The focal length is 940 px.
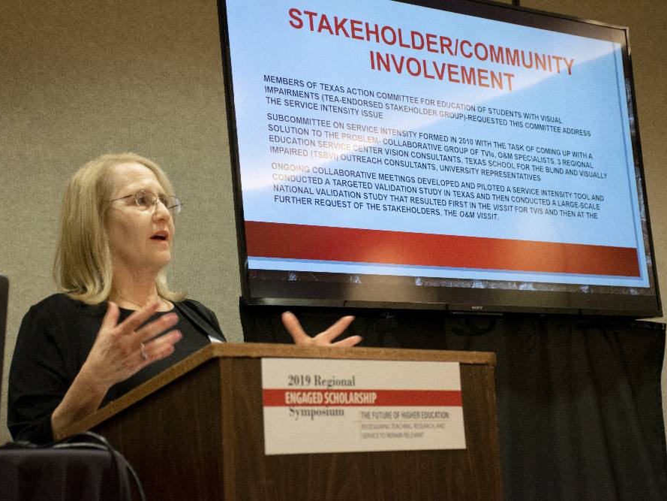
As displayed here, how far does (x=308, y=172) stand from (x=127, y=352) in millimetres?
1323

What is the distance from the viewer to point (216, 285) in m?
2.95

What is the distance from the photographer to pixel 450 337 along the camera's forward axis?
2825 mm

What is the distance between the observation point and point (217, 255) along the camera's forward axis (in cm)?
297

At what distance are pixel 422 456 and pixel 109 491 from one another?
43 centimetres

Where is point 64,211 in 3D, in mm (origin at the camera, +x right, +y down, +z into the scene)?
(-624, -91, 2182)

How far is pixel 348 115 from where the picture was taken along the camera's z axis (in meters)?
2.74

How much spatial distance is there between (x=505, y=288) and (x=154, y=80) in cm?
127

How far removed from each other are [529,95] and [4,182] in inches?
64.9

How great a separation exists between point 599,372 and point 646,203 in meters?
0.58

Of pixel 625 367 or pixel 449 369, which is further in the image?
pixel 625 367

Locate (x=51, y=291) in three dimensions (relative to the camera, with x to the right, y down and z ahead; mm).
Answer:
(-809, 118, 2692)

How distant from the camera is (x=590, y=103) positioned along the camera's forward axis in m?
3.16

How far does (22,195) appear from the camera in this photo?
2.68 meters

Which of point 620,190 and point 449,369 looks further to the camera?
point 620,190

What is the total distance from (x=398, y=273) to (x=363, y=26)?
2.52ft

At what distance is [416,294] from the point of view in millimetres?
2677

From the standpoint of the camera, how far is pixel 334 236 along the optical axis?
2592 millimetres

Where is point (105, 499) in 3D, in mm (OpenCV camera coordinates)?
(-293, 320, 1209)

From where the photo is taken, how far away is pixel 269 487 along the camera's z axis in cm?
120

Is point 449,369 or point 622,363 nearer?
point 449,369
